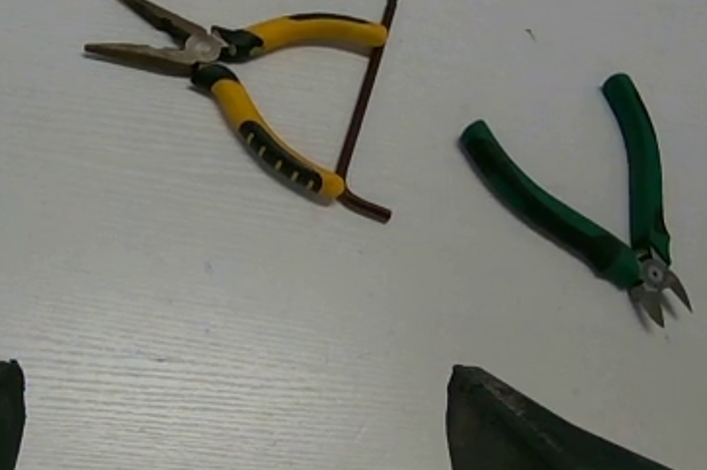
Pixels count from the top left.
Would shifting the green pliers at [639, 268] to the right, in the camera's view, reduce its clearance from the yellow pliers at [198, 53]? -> no
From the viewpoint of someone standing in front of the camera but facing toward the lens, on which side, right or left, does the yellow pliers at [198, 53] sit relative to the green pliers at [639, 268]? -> right
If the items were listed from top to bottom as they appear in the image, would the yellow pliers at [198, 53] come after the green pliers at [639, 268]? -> no
